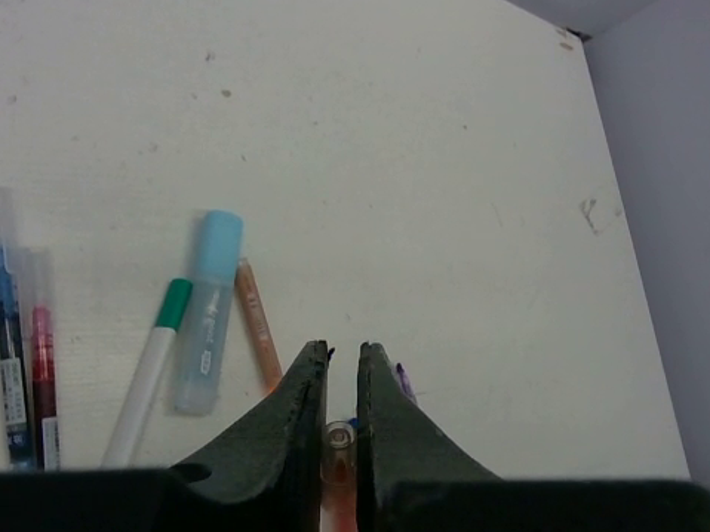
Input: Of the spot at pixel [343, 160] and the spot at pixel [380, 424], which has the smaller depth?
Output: The spot at pixel [380, 424].
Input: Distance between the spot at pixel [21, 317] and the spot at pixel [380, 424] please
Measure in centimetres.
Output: 25cm.
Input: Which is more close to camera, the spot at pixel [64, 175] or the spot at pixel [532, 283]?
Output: The spot at pixel [64, 175].
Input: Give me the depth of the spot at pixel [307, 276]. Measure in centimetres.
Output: 40cm.
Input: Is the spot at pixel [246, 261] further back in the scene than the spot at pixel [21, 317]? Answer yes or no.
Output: Yes.
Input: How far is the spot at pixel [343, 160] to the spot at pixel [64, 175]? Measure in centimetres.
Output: 20cm.
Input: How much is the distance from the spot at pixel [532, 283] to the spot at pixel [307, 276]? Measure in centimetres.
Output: 26cm.
